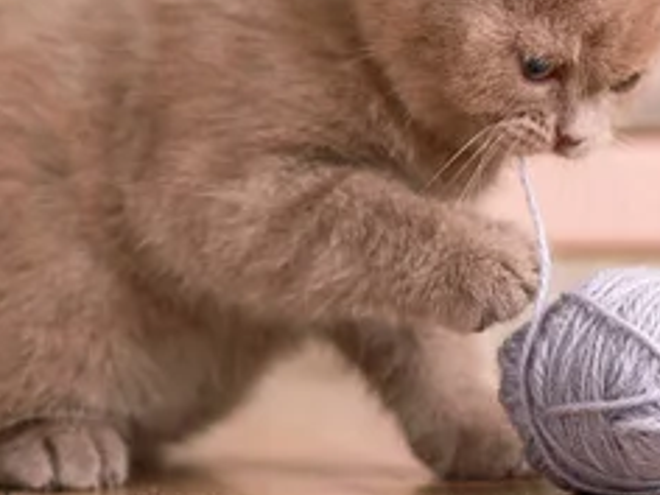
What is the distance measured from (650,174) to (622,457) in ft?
2.78

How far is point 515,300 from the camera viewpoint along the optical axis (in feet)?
4.27

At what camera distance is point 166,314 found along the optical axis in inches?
56.0

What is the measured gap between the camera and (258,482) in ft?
4.76

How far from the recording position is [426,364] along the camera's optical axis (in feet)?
4.80

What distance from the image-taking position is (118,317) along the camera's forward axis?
1410 mm

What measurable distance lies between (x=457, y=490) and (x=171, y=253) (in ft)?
0.73

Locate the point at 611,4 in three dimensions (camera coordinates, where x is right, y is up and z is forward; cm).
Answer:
(16, 14, 129)

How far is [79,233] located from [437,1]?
0.87ft

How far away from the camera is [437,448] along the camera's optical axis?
1.44m

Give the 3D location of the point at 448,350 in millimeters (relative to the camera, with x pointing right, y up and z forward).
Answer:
(75, -65, 1475)

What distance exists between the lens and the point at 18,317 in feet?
4.59

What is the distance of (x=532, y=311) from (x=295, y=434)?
460 millimetres

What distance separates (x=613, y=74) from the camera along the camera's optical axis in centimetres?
132

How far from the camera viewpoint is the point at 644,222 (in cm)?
213

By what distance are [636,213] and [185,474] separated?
0.75 m

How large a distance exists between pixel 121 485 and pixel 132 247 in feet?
0.51

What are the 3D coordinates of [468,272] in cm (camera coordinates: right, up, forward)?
(8, -1, 130)
